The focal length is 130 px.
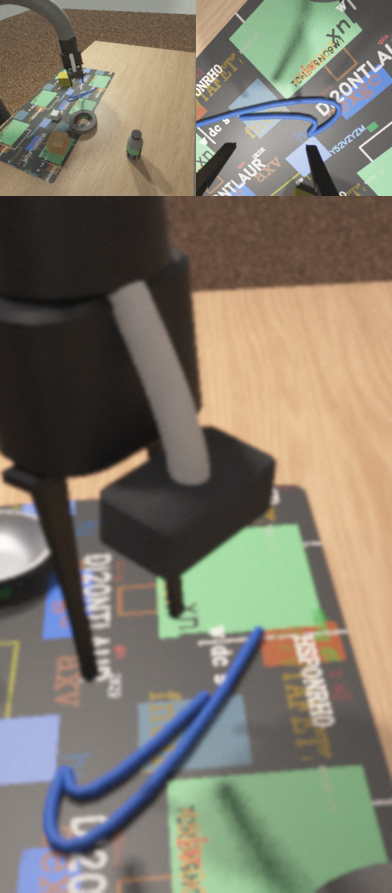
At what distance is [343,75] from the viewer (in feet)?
0.484

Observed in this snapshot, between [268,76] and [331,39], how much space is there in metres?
0.078

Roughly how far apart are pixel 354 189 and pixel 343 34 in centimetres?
18.4

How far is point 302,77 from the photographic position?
0.147 meters

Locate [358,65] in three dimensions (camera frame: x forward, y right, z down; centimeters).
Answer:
(14.6, 6.9, -3.5)

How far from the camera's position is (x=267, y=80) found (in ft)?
0.481

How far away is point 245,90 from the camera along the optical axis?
0.485 ft

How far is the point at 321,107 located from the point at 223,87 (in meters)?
0.114

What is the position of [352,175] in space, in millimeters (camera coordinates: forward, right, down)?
(169, 72, 96)

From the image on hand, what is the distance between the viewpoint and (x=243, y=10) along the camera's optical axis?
0.134 m

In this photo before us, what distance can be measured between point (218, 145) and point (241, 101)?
64mm

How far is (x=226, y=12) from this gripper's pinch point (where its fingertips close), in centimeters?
14.2

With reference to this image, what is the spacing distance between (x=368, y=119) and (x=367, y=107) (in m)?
0.014

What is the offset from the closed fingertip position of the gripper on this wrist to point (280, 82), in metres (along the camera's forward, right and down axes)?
(0.056, 0.001, -0.051)

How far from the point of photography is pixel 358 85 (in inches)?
5.89

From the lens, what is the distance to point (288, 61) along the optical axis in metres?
0.144

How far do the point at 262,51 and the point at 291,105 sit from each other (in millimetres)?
68

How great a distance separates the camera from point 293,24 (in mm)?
137

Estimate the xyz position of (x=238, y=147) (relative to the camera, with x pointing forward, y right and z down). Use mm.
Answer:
(160, -69, 61)

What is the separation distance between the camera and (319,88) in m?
0.149
